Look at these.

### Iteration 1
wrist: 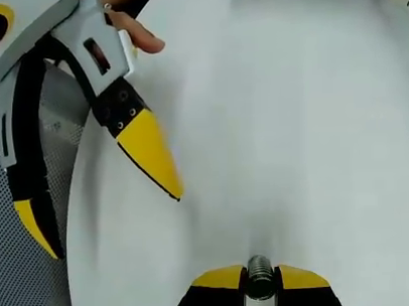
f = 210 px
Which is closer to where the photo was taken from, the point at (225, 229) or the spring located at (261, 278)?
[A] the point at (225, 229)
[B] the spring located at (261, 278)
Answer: B
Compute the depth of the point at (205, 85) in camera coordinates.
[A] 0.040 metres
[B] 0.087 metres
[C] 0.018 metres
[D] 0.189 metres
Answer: D
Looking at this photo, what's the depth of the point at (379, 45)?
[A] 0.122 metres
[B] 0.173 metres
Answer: B
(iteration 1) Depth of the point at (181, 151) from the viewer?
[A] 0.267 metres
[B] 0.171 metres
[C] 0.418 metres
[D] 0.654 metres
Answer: B

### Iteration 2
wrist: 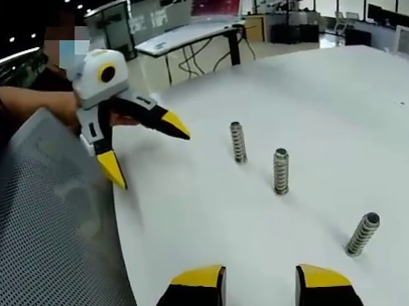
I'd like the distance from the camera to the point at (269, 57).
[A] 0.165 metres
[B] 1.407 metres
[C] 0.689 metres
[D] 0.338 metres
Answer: C
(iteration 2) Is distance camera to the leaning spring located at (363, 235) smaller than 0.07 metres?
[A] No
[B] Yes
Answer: A
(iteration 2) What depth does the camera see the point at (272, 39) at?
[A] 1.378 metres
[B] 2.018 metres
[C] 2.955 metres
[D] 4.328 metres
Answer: D
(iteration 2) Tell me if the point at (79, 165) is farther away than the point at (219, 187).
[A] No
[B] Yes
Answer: B
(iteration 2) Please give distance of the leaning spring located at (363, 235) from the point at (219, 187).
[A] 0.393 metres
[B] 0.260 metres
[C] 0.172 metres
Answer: C
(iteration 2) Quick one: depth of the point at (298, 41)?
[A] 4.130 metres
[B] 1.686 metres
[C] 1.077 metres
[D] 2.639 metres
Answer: A
